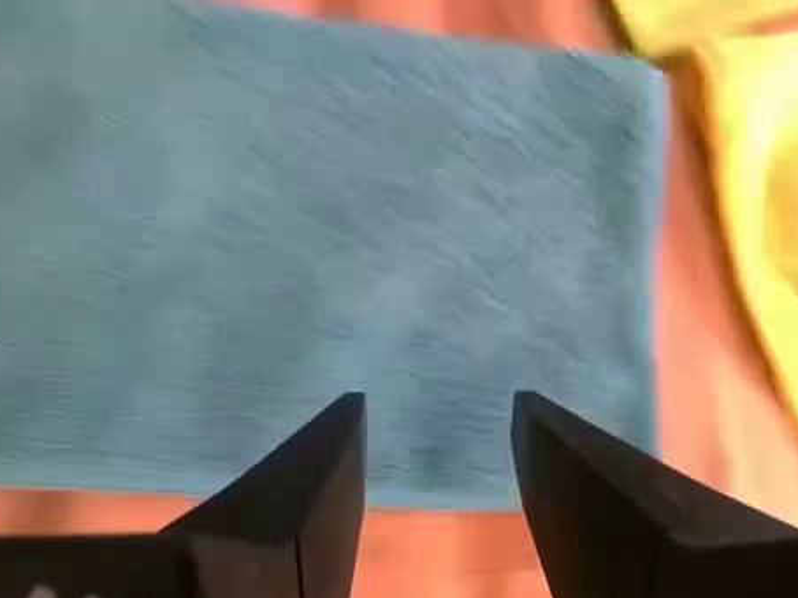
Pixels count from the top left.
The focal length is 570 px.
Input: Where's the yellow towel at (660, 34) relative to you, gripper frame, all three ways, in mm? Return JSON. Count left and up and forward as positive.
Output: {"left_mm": -86, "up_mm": 80, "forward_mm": 128}
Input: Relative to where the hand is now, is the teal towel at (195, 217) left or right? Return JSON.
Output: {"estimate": "left"}
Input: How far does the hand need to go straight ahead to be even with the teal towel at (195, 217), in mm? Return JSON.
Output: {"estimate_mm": 66}
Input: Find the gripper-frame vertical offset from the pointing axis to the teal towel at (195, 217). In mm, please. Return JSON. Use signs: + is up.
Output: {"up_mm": 26}
